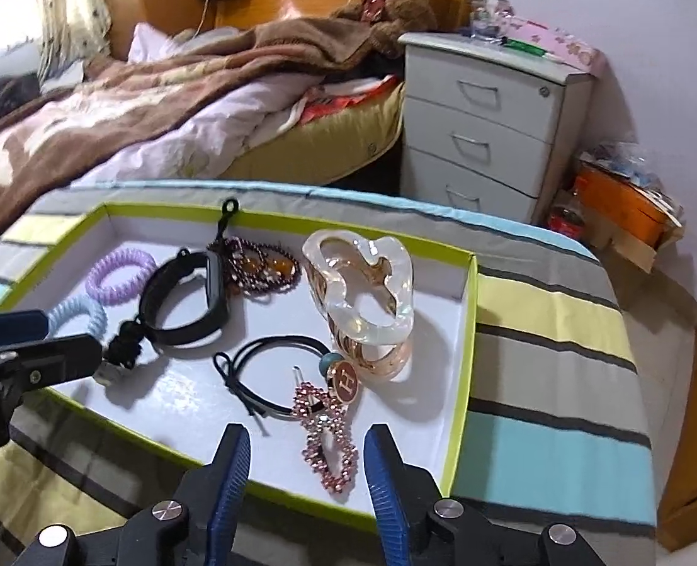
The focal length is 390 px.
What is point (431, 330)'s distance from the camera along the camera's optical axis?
8.31 inches

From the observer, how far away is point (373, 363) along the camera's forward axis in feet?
0.567

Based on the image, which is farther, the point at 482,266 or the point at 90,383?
the point at 482,266

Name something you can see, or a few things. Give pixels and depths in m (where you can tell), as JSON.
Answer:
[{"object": "black wristband", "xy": [184, 300], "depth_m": 0.223}, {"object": "purple coil hair tie", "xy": [120, 276]}, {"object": "pink rhinestone clip", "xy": [328, 445], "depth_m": 0.159}, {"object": "dark bead bracelet", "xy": [262, 266]}, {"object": "black elastic tie", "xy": [272, 379]}]

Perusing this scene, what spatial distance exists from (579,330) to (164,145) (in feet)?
2.070

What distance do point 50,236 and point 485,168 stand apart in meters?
0.876

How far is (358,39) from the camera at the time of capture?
0.957 m

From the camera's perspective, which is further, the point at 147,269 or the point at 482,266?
the point at 482,266

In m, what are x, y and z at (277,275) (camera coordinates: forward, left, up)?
(0.234, 0.043, 0.005)

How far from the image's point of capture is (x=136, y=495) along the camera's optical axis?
5.30 inches

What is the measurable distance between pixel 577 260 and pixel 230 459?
0.286 m

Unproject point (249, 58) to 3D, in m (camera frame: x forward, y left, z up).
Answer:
(0.891, 0.242, 0.611)

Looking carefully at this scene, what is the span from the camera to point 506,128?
2.547ft

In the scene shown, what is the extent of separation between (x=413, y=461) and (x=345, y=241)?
0.121 meters

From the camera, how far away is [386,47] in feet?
2.919

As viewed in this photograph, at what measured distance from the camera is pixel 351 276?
20.2 cm

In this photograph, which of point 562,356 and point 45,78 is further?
point 45,78

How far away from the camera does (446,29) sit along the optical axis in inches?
39.20
